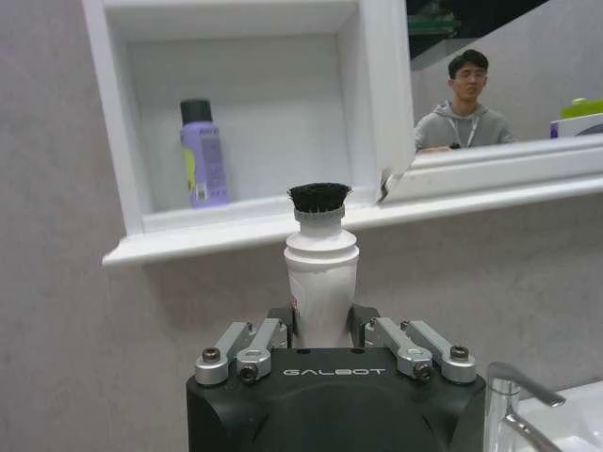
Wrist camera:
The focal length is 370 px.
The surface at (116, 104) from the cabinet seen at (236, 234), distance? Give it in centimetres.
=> 17.5 centimetres
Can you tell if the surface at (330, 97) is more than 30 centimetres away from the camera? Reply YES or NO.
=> YES
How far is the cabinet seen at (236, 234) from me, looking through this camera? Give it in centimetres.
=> 39.9 centimetres
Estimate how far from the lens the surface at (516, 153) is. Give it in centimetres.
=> 45.8 centimetres
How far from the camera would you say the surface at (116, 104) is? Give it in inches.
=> 14.4 inches
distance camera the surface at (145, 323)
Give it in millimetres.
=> 495 millimetres
